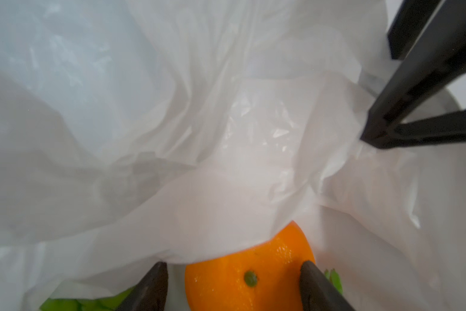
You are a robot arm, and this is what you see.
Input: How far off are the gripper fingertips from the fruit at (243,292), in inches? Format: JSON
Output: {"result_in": 0.3}
